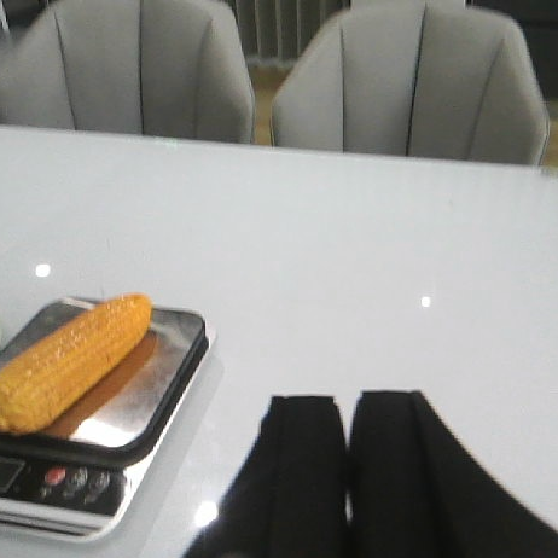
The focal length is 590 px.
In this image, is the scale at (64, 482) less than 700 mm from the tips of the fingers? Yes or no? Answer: Yes.
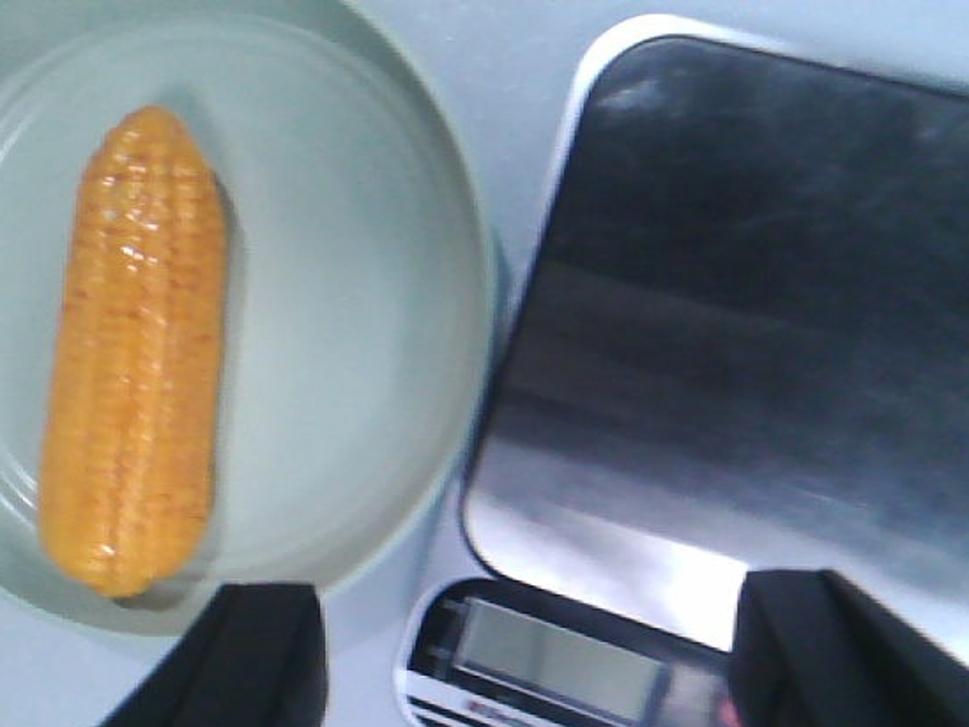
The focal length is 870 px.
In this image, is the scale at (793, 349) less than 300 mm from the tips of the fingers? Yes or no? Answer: Yes.
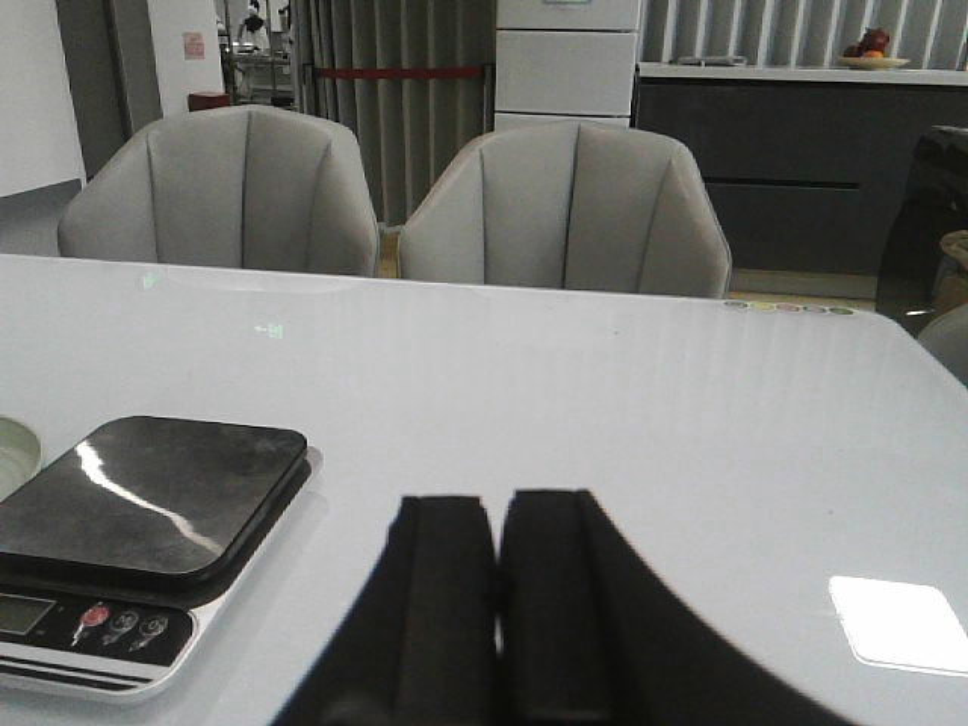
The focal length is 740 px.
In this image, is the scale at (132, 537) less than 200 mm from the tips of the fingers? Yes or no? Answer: No.
